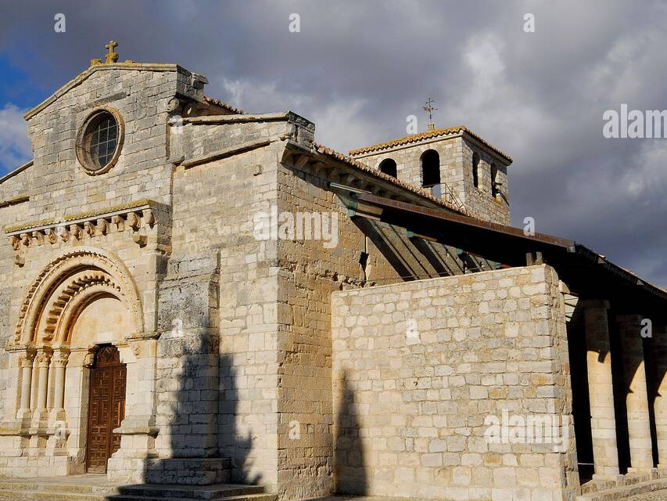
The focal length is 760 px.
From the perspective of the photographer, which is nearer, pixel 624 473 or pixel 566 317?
pixel 566 317

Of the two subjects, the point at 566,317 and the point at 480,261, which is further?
the point at 480,261

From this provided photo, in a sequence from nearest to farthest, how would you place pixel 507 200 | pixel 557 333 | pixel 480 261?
pixel 557 333 < pixel 480 261 < pixel 507 200

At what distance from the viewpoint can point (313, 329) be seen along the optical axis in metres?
13.5

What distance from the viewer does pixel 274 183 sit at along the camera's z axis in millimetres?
12996

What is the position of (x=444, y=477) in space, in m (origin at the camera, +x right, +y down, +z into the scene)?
(1.77, 3.62, 12.23)

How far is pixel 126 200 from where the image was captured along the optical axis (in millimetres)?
14695

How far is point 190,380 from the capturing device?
12935mm

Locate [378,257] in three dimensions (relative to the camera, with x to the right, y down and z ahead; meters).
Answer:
(0.91, 0.15, 15.65)

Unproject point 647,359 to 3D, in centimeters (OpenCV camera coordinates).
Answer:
(744, 259, 1843)

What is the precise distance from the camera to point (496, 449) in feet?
38.7

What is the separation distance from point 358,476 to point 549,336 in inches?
164

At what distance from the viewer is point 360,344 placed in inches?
533

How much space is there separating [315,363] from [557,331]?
415 cm

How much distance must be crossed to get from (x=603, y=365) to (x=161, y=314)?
790 cm

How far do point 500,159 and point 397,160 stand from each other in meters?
4.04

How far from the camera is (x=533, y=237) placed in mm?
11512

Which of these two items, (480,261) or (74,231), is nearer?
(74,231)

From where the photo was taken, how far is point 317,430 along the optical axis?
13.2m

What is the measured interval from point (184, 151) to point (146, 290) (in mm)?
2691

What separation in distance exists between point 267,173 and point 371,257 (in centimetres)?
330

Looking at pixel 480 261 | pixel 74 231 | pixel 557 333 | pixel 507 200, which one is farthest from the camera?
pixel 507 200

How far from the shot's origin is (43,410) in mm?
14956
